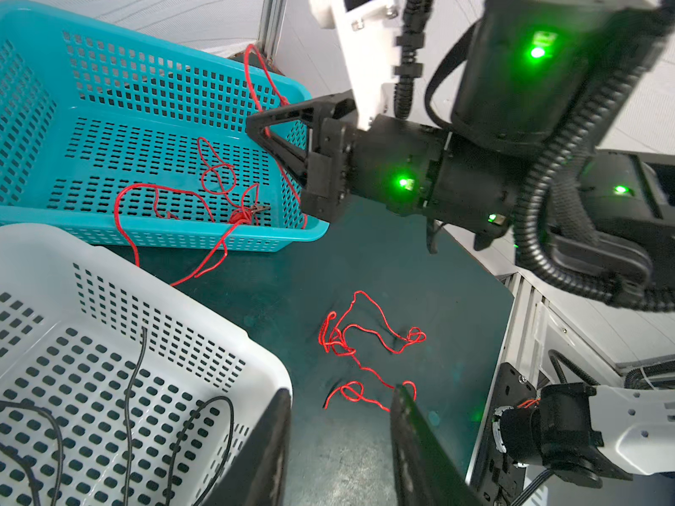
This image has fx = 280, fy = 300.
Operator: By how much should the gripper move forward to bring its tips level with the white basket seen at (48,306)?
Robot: 5.6 in more.
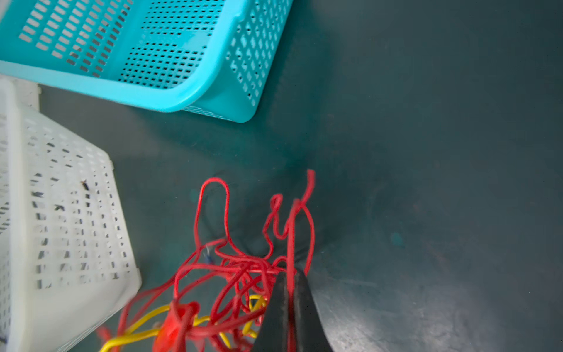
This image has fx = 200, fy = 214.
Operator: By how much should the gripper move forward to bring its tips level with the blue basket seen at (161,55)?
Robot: 11.2 in more.
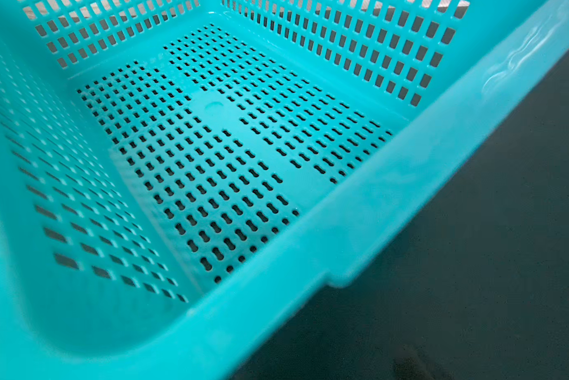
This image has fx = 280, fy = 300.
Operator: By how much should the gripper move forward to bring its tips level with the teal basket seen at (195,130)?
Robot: 6.8 in more.
